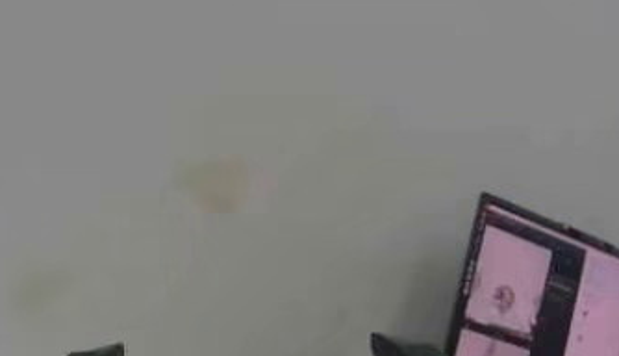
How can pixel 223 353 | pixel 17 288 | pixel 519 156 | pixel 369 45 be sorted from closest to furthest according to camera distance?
pixel 17 288
pixel 223 353
pixel 369 45
pixel 519 156

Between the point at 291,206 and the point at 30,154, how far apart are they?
320mm

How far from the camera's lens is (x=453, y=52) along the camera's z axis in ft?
2.859

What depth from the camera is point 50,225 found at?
658 millimetres

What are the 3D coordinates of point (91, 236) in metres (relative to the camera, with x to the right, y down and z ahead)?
(-0.251, 0.067, 0.675)

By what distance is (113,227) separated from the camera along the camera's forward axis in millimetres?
686

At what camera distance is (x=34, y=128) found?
65.1cm

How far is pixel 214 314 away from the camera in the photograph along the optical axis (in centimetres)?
73.1

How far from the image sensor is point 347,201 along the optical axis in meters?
0.805

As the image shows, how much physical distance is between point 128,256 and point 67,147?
5.68 inches

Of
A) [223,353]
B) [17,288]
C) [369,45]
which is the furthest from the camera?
[369,45]

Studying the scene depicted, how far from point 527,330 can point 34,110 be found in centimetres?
65.8

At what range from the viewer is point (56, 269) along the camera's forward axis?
25.98 inches

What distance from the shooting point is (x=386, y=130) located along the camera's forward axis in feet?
2.721

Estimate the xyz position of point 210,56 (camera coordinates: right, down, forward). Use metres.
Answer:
(-0.121, -0.145, 0.732)

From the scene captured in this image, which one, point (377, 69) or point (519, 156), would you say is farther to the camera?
point (519, 156)

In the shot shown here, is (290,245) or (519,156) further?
(519,156)

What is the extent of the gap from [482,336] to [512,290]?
7.4 cm

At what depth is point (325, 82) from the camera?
79.5 cm

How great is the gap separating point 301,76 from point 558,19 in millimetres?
409

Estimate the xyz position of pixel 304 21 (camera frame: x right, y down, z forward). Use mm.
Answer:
(-9, -196, 784)

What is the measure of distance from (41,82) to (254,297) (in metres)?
0.358

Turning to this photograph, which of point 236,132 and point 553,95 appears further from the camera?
point 553,95
